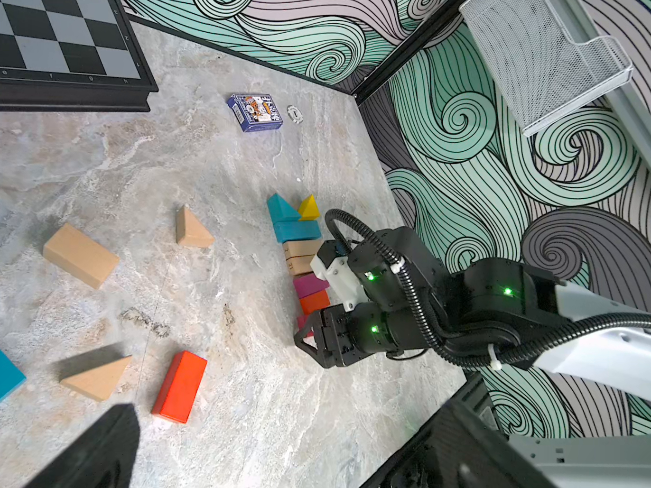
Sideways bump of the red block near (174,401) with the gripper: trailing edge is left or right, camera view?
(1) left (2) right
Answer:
2
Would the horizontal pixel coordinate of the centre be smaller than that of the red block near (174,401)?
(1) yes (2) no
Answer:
2
